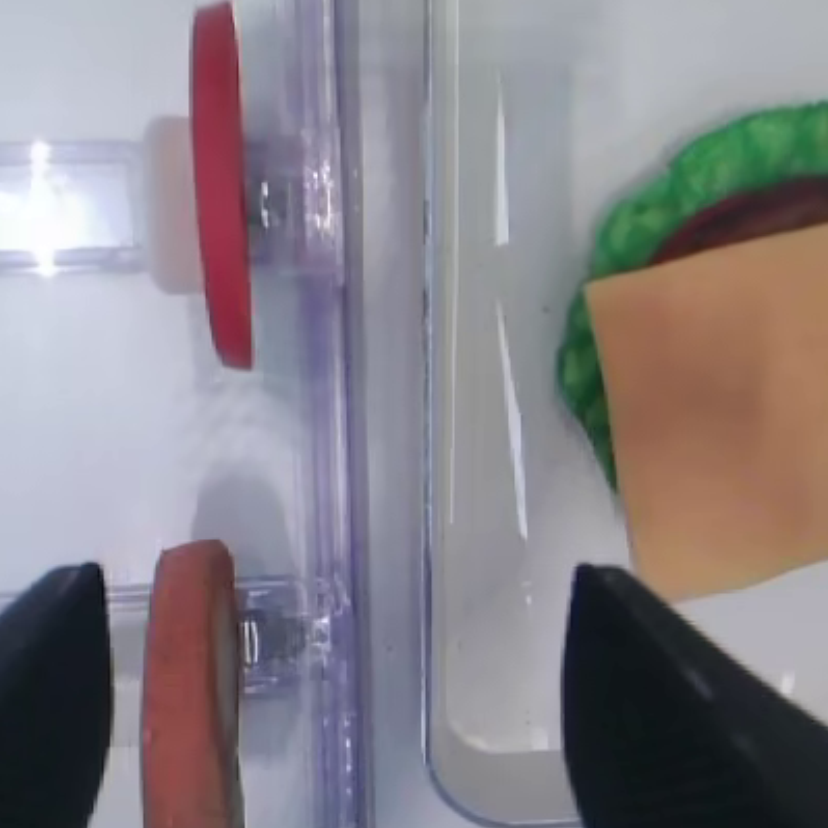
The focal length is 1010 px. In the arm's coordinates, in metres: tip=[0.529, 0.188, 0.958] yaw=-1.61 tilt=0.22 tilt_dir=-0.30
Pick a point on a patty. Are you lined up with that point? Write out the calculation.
Patty: at (808, 202)
Where the gripper would land: (295, 371)
Error right in the picture ≈ 0.123 m
Error up in the picture ≈ 0.046 m
Picture right, in the arm's axes = (cos(yaw), sin(yaw)) = (cos(-1.61), sin(-1.61)) = (-0.039, -0.999)
Picture up, in the arm's axes = (-sin(yaw), cos(yaw)) = (0.999, -0.039)
Move = error right × picture right + error up × picture up = 0.123 × (-0.039, -0.999) + 0.046 × (0.999, -0.039) = (0.041, -0.125) m
Target = tip + move = (0.529, 0.188) + (0.041, -0.125) = (0.570, 0.063) m
Length of the move = √(0.041² + (-0.125)²) = 0.132 m
Lined up (within 0.02 m)? 0.132 ≥ 0.02, so no
